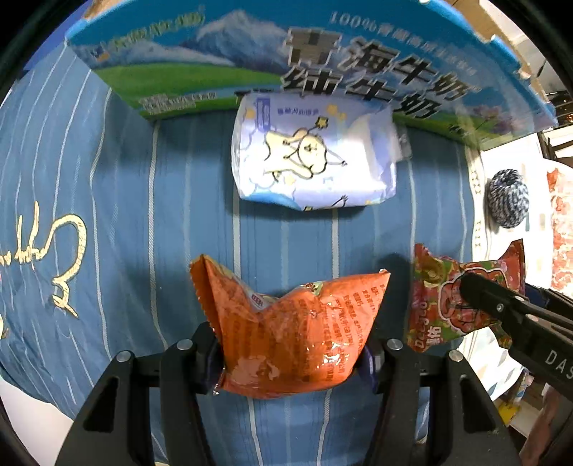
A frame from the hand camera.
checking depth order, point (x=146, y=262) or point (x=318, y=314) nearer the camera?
point (x=318, y=314)
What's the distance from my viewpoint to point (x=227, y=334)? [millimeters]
72 millimeters
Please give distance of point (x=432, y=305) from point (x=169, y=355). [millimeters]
137 millimeters
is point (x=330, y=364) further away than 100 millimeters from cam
no
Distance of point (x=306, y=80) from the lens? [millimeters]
87 millimeters
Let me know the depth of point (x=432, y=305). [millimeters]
107 millimeters
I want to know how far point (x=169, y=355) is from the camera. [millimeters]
65 millimeters
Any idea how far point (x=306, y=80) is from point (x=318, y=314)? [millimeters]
106 millimeters
